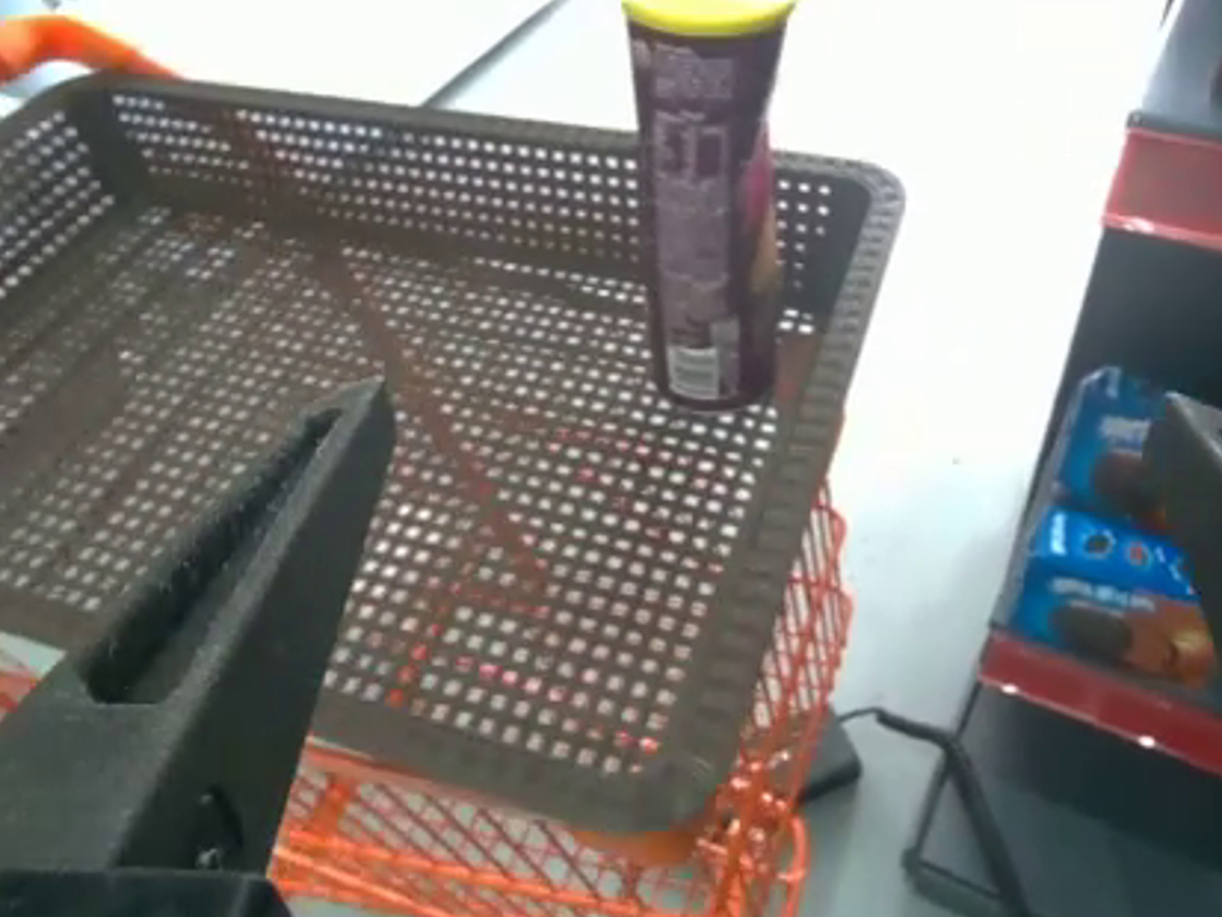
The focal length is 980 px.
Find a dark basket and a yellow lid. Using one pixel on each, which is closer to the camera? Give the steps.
Dark basket: pixel (235, 246), depth ≈ 59.7 cm
Yellow lid: pixel (682, 4), depth ≈ 33.0 cm
Depths: 33.0 < 59.7
Answer: yellow lid
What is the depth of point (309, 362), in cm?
52.6
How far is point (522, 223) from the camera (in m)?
0.559
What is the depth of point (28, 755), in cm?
7.4
